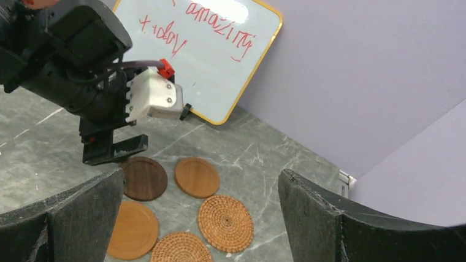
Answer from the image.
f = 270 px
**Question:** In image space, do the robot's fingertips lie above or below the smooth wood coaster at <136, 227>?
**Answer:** above

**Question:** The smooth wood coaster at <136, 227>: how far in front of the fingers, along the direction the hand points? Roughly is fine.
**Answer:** 78mm

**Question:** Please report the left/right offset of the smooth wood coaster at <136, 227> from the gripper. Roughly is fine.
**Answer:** 108mm left

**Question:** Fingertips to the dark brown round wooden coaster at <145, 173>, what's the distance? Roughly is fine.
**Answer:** 346mm

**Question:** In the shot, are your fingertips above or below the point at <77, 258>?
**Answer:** above

